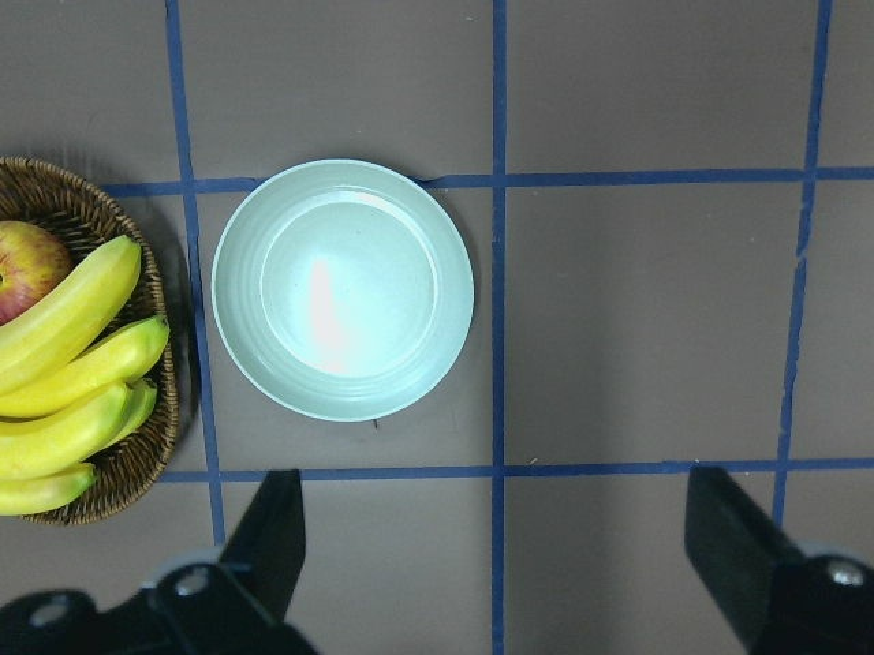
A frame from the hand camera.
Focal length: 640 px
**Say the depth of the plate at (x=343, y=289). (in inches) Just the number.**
19.5

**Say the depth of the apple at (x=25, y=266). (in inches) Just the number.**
16.9

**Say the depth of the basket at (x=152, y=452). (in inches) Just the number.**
19.5

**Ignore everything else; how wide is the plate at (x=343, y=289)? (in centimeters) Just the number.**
19.7

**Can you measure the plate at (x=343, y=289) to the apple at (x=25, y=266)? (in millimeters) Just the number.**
215

